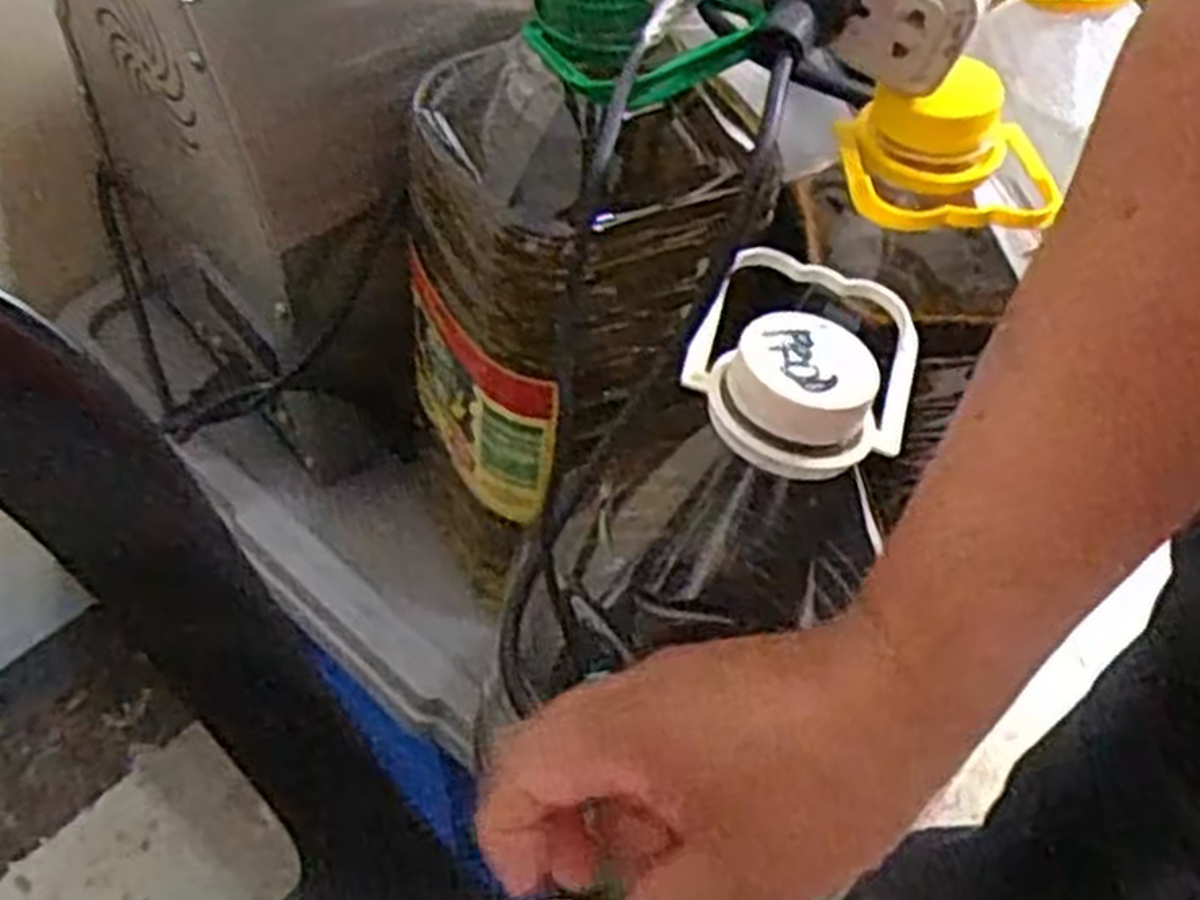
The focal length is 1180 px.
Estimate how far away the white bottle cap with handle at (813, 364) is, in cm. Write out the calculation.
Opposite edges: (686, 347), (907, 417)
Physical size ~ 8.3 cm
Apparent size = sqrt((907 - 686)**2 + (417 - 347)**2) = 232 px
Distance = focal length * physical size / apparent size = 1180 * 8.3 / 232 = 42.2 cm
